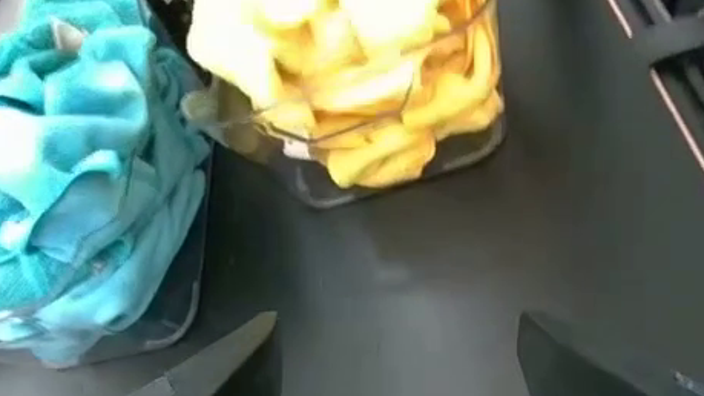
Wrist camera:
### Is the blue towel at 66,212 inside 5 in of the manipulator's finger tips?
nope

